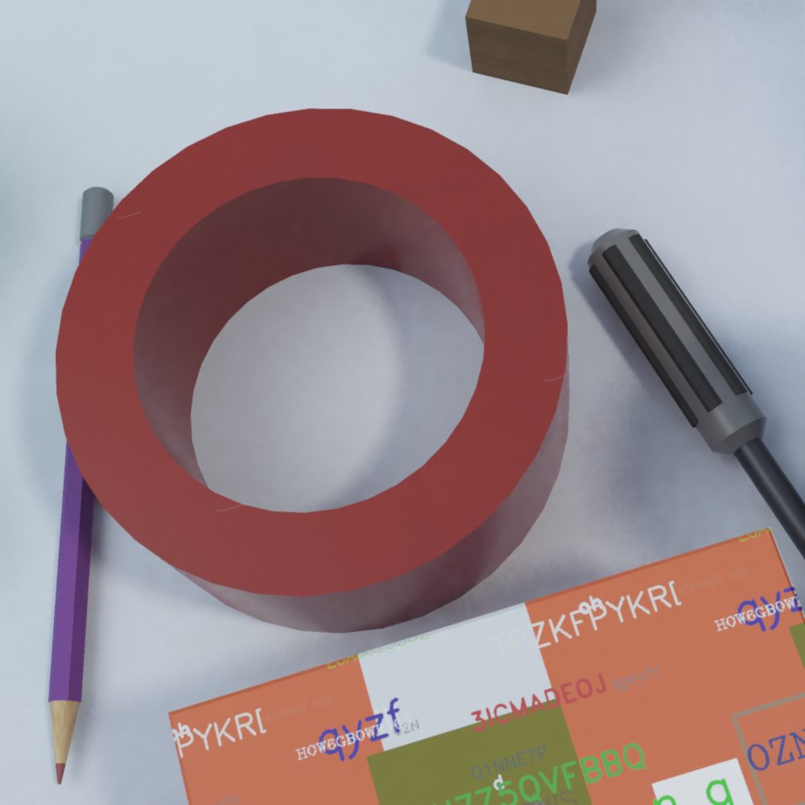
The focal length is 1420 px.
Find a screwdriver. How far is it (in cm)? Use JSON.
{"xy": [692, 366], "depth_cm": 32.3}
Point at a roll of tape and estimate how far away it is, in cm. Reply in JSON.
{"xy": [265, 235], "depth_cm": 33.4}
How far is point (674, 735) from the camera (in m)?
0.241
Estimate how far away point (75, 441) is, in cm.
30.0
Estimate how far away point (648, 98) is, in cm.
36.2
